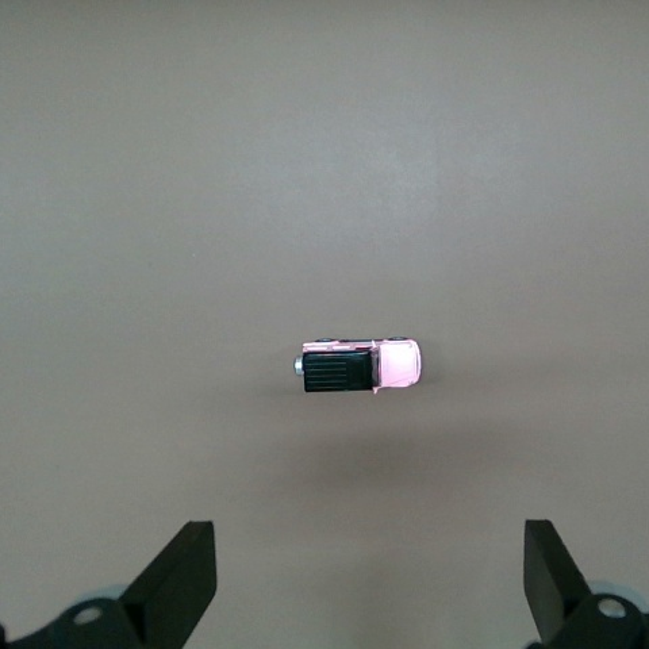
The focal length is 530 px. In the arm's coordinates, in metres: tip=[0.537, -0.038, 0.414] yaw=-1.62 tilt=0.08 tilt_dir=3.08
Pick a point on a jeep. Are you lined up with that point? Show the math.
Jeep: at (360, 367)
Spot straight below the gripper: (395, 323)
Gap right in the image ≈ -0.036 m
Gap up in the image ≈ -0.037 m
Image right, in the arm's axes = (cos(yaw), sin(yaw)) = (cos(-1.62), sin(-1.62)) = (-0.049, -0.999)
Image up, in the arm's axes = (-sin(yaw), cos(yaw)) = (0.999, -0.049)
Move = gap right * image right + gap up * image up = -0.036 * (-0.049, -0.999) + (-0.037) * (0.999, -0.049) = (-0.035, 0.038) m
New position = tip + move = (0.537, -0.038) + (-0.035, 0.038) = (0.502, 0.000) m
Length of the move = sqrt((-0.035)^2 + 0.038^2) = 0.052 m
Lined up (within 0.02 m)? 0.052 >= 0.02, so no
